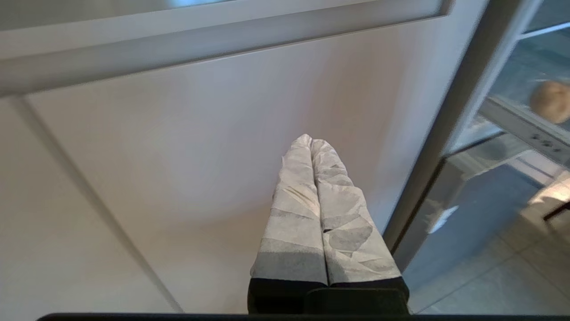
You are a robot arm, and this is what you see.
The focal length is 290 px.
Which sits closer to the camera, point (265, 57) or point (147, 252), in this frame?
point (265, 57)

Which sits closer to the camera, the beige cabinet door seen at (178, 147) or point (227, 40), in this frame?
point (227, 40)

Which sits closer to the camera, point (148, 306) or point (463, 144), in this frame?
point (148, 306)

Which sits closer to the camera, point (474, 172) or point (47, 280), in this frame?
point (47, 280)

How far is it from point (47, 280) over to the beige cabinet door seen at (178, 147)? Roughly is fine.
10 inches

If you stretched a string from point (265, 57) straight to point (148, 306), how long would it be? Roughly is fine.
19 inches

